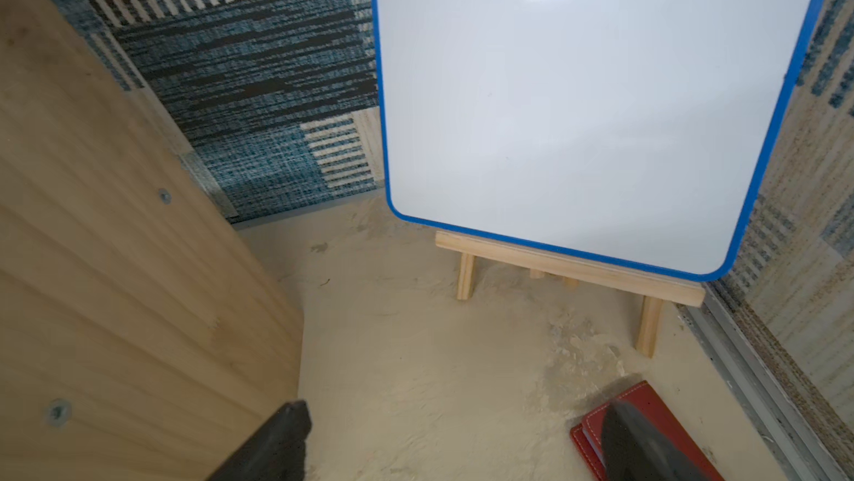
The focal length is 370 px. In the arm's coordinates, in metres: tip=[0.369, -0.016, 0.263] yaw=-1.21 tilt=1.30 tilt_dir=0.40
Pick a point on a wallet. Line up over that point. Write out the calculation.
Wallet: pixel (589, 450)
Going straight down, the gripper lands: below the picture
Gap right in the picture ≈ 0.072 m
Gap up in the picture ≈ 0.064 m
Picture right, in the arm's axes = (cos(yaw), sin(yaw)) = (cos(-1.21), sin(-1.21)) = (0.353, -0.936)
Picture up, in the arm's axes = (-sin(yaw), cos(yaw)) = (0.936, 0.353)
Move = gap right · picture right + gap up · picture up = 0.072 · (0.353, -0.936) + 0.064 · (0.936, 0.353) = (0.085, -0.045) m
New position = tip + move = (0.369, -0.016) + (0.085, -0.045) = (0.454, -0.061) m
Distance to move = √(0.085² + (-0.045)²) = 0.096 m
Already lined up (within 0.02 m)? 0.096 ≥ 0.02, so no
